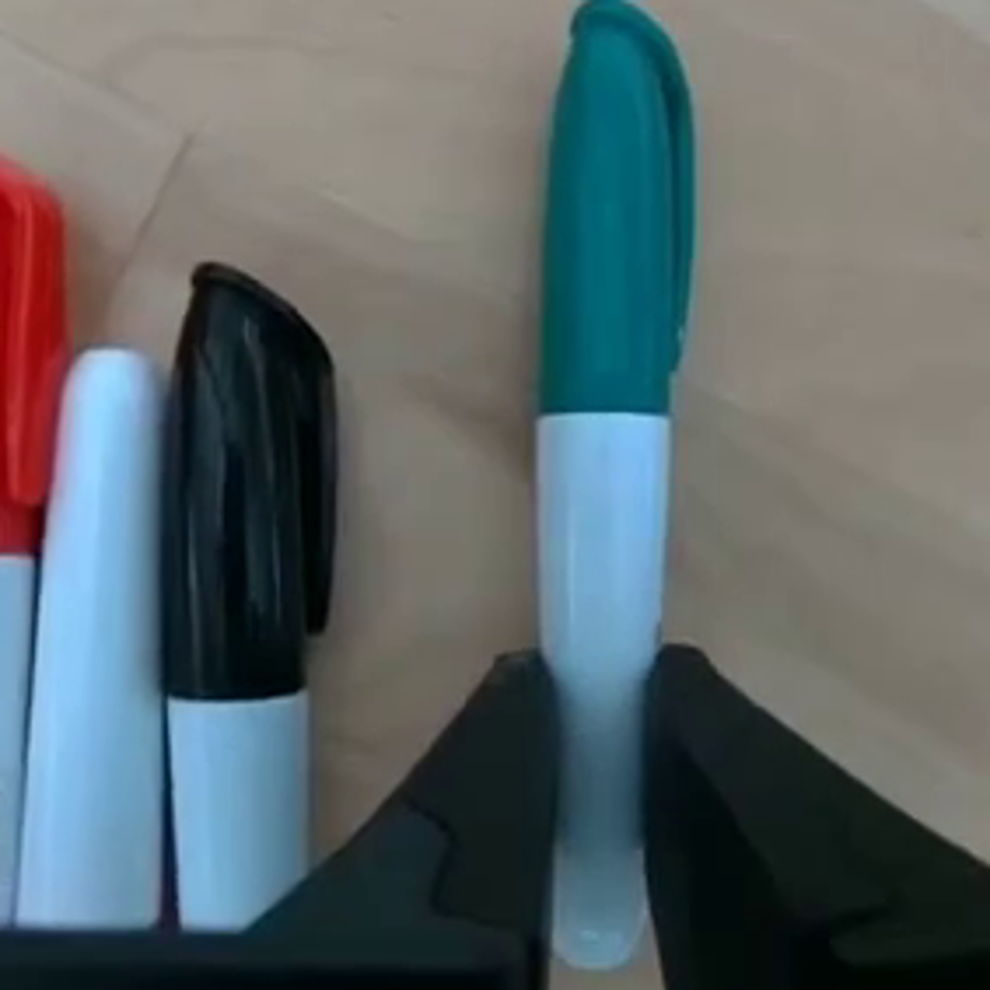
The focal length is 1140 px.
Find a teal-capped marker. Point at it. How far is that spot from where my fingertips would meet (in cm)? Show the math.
Where the fingertips would meet: at (581, 699), depth ≈ 10.9 cm
Teal-capped marker: at (617, 211), depth ≈ 9.9 cm
Ahead = object depth - fingertip depth = 9.9 - 10.9 = -1.0 cm
Right of the fingertips ≈ 0.2 cm
Down from the fingertips ≈ -4.4 cm
Straight-line distance = sqrt(ahead^2 + right^2 + down^2) = sqrt((-1.0)^2 + 0.2^2 + (-4.4)^2) = 4.5 cm
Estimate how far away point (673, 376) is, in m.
0.103
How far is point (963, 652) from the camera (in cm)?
11.4
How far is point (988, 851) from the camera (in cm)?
11.4
